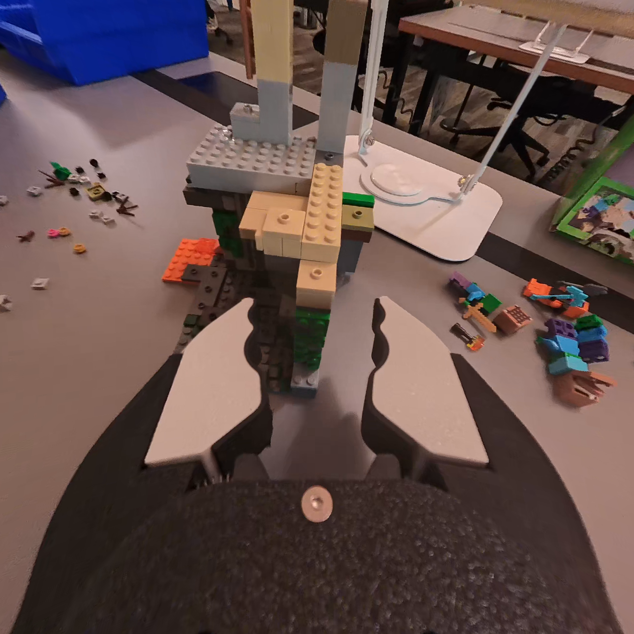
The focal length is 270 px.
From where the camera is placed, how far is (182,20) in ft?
1.51

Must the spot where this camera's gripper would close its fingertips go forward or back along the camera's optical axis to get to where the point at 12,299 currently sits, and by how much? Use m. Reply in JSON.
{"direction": "forward", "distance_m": 0.048}

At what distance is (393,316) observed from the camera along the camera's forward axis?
110mm

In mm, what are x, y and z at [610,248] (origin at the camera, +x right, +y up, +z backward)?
(299, 70, -271)

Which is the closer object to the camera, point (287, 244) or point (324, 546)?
point (324, 546)

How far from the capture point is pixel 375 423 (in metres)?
0.07

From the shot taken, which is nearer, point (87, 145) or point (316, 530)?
point (316, 530)

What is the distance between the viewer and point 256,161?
14.1 cm

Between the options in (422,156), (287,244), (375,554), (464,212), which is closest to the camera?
(375,554)

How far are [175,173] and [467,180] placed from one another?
1.051 feet

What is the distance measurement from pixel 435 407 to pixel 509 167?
8.042 feet

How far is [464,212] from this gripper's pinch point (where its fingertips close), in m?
0.25

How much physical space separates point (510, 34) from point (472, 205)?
1.44 metres

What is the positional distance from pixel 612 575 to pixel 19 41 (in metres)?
0.80

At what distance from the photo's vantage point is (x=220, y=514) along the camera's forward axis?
0.05 m

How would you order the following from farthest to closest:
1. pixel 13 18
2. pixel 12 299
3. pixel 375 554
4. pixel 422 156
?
pixel 13 18, pixel 422 156, pixel 12 299, pixel 375 554

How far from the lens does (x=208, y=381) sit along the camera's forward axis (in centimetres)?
8.0

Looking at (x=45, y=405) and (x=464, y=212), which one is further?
(x=464, y=212)

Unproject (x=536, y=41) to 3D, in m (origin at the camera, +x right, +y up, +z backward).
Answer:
(0.801, 1.009, -0.973)

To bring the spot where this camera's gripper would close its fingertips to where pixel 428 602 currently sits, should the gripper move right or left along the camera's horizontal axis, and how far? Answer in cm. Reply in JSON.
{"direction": "right", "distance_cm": 1.6}

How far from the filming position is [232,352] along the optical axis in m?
0.09

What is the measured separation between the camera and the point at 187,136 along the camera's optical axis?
34.7 cm

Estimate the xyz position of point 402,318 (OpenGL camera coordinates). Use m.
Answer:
(0.035, 0.000, -0.108)

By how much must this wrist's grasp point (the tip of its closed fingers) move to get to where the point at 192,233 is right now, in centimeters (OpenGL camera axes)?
(-11.6, 6.9, -10.2)

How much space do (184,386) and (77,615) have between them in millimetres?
46

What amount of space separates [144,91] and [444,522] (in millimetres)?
605

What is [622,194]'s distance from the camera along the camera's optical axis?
24.5cm
